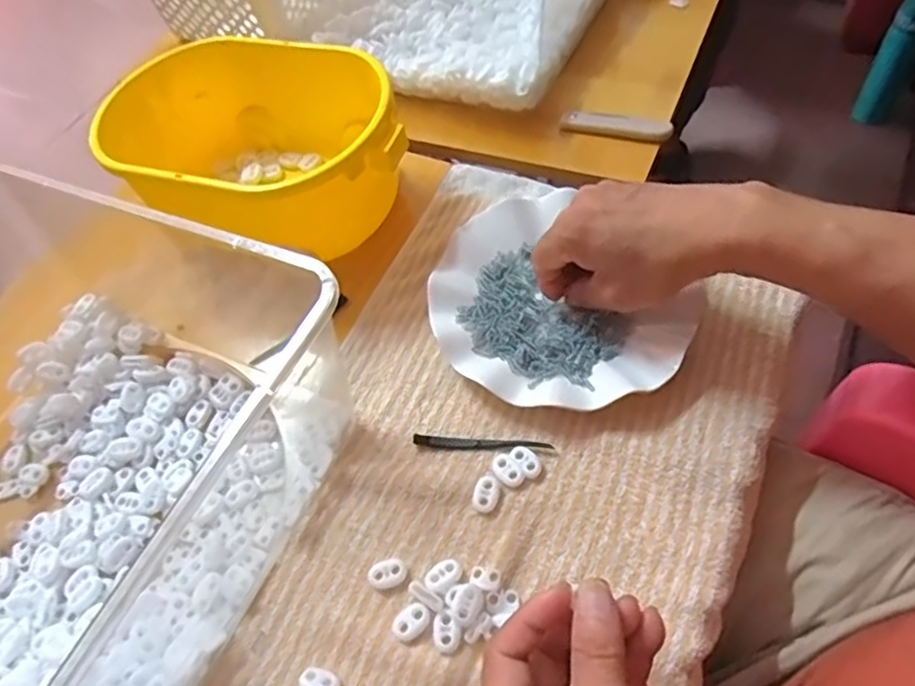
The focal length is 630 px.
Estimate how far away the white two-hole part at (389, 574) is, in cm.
37.3
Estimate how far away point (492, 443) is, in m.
0.403
